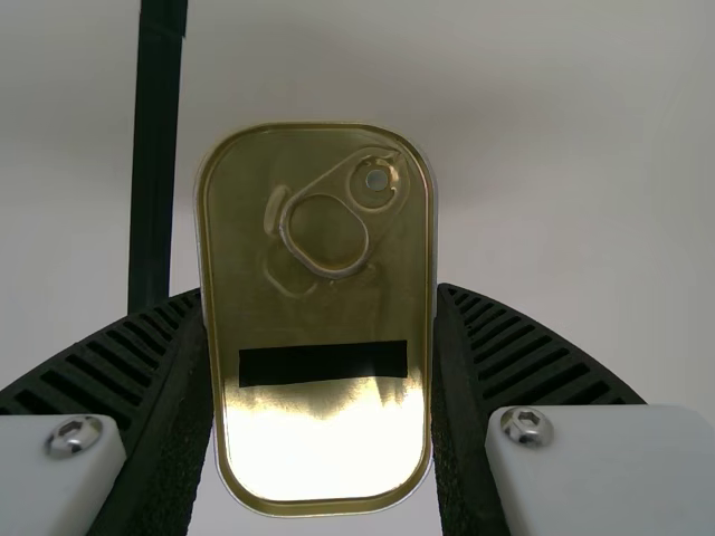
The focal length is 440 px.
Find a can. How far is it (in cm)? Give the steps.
Pixel: (316, 218)
Endpoints: (205, 319), (432, 319)
Span in the image = 432 - 205 = 227 px
Physical span ≈ 5.3 cm
Distance from the camera = focal length · physical span / span in the image = 440 · 5.3 / 227 = 10.3 cm
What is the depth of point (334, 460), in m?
0.106
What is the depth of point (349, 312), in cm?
10.4
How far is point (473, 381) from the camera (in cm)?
8.1
